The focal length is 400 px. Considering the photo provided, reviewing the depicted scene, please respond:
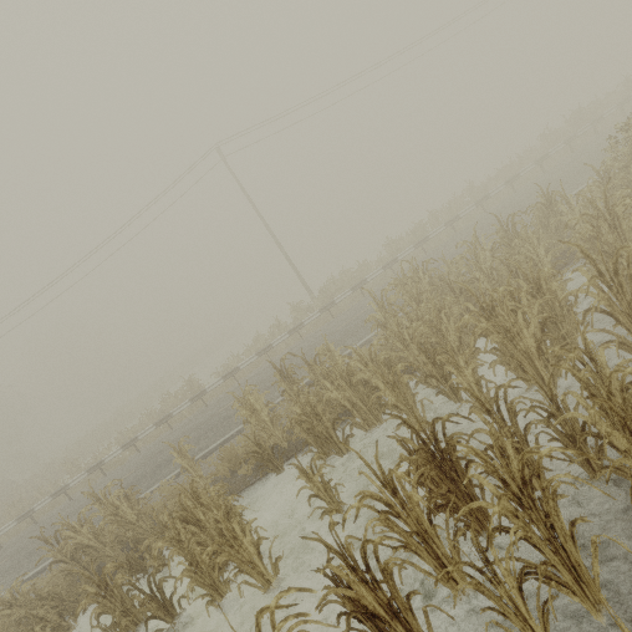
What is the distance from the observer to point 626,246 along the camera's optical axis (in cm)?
473

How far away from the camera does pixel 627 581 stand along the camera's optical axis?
327 centimetres

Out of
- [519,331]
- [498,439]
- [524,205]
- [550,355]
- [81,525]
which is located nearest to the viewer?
[498,439]

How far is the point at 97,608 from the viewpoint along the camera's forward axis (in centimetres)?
598

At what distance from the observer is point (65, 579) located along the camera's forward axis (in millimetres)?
8414

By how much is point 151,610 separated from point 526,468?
5936 millimetres

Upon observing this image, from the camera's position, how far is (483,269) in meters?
8.79

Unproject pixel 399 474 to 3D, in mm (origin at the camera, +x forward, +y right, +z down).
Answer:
(3477, 741, 1422)

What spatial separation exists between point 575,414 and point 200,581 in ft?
18.0

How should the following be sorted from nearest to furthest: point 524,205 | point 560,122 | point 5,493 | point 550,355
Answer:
1. point 550,355
2. point 524,205
3. point 5,493
4. point 560,122

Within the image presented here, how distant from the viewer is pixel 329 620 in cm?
470

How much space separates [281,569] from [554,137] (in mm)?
27286

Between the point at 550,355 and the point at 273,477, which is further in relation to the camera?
the point at 273,477

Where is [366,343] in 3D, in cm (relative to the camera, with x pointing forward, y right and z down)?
(1298, 161, 96)

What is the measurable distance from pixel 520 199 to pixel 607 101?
52.6ft

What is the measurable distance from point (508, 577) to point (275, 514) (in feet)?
19.1

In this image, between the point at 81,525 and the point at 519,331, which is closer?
the point at 519,331

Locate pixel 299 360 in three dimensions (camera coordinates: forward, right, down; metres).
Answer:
(15.69, -0.70, 1.81)

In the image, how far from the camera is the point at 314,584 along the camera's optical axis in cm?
543

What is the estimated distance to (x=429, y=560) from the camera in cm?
383

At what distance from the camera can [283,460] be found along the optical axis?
8701 millimetres

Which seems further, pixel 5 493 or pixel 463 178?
pixel 463 178

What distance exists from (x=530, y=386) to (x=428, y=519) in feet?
11.3
